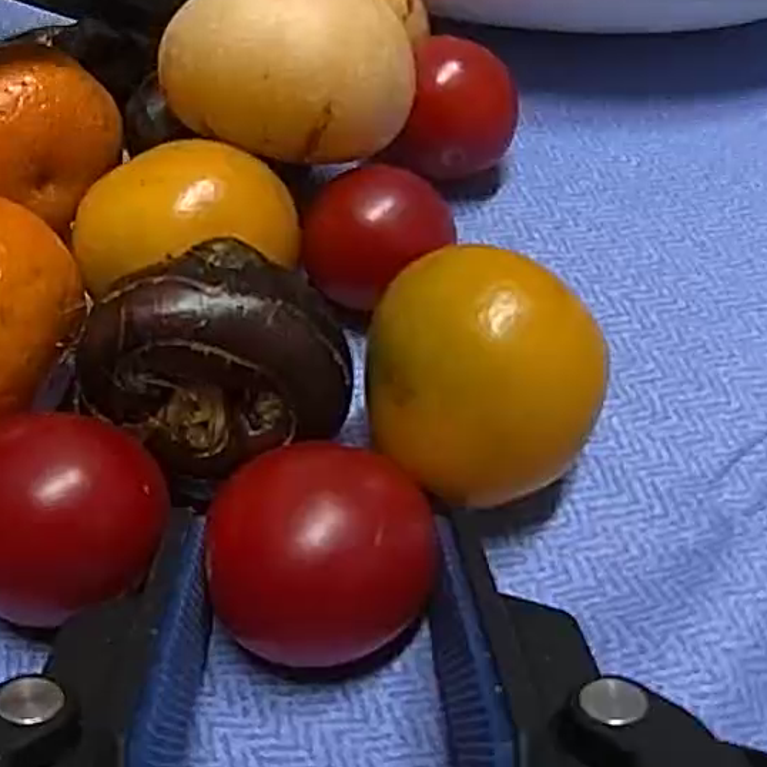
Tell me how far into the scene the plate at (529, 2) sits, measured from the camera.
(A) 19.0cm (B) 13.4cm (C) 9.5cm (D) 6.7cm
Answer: (A)
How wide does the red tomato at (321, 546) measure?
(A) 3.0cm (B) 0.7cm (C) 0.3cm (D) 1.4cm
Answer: (A)
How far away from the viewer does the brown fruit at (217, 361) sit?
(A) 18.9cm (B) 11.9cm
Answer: (B)
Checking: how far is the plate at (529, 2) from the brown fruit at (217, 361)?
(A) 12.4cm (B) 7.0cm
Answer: (A)
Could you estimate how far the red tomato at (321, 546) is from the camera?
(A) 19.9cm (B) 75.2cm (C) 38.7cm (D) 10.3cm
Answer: (D)
